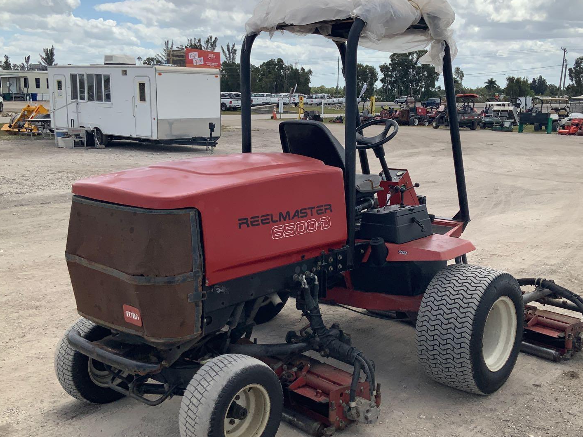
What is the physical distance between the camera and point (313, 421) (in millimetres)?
3968

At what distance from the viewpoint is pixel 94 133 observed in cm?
2148

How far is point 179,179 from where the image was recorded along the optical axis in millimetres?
3702

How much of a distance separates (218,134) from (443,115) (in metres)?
20.2

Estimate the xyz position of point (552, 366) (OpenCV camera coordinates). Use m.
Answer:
(2.08, 1.18, 5.01)

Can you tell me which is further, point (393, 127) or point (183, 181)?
point (393, 127)

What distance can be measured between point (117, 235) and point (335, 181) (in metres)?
1.41

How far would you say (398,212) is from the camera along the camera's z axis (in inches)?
181

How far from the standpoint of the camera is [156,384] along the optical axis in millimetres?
3955

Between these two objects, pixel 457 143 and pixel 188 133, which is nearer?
pixel 457 143

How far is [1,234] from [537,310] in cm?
735

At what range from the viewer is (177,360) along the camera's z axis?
13.2ft

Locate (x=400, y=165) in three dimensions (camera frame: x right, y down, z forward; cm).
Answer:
(317, -153, 1852)

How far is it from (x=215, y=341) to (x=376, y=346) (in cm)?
183

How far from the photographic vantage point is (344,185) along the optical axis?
4.28m

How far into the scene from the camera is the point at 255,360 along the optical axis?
3.65m

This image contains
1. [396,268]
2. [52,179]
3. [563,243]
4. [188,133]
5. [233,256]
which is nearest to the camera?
[233,256]

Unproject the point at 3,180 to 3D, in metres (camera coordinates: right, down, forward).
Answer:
(-6.26, -0.83, 14.31)

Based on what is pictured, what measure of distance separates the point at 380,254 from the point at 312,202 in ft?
2.66

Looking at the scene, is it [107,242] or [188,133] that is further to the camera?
[188,133]

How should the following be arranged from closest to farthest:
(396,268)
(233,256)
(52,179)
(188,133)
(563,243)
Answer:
(233,256) → (396,268) → (563,243) → (52,179) → (188,133)

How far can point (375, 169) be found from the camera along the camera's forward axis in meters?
14.3

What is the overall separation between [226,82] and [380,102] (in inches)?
727
